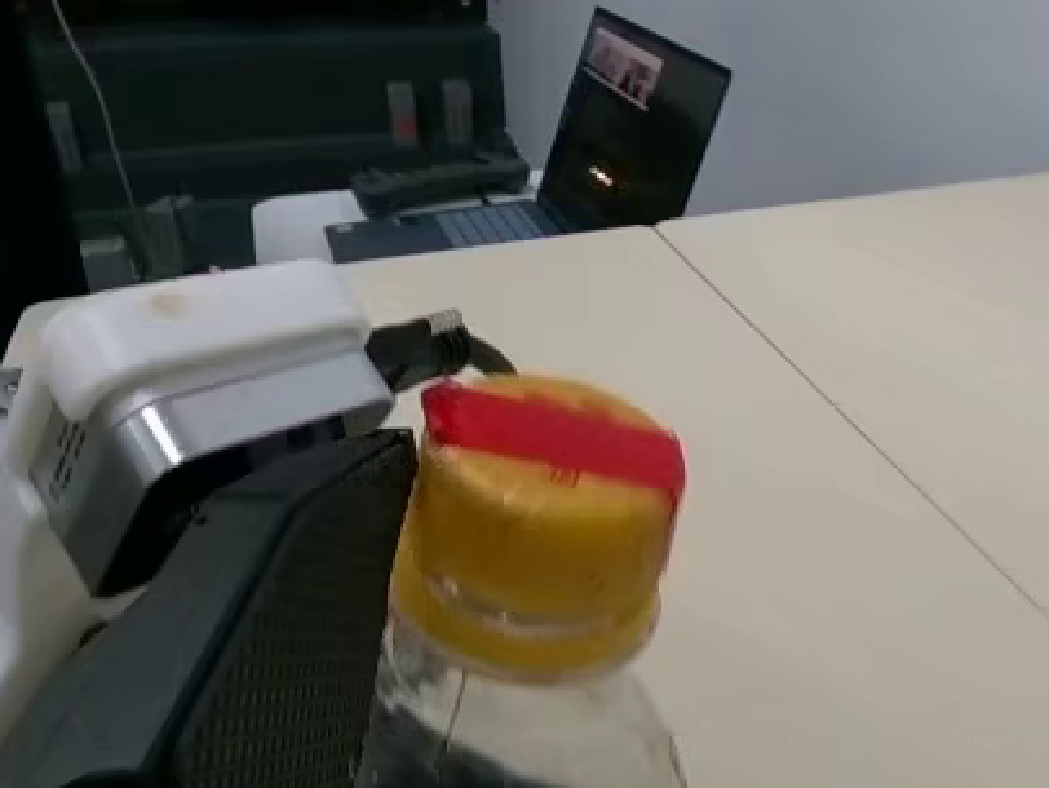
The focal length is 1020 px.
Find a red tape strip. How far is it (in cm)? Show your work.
Position in the image: (533, 430)
Opposite edges: (425, 404), (683, 469)
Apparent size = sqrt((683 - 425)**2 + (469 - 404)**2) = 266 px
Actual size ~ 2.7 cm
Depth = focal length * actual size / apparent size = 1020 * 2.7 / 266 = 10.4 cm
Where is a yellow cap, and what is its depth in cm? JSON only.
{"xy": [528, 564], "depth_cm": 9.6}
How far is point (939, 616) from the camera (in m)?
0.35
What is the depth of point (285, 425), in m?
0.12
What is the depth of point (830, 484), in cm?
42.4
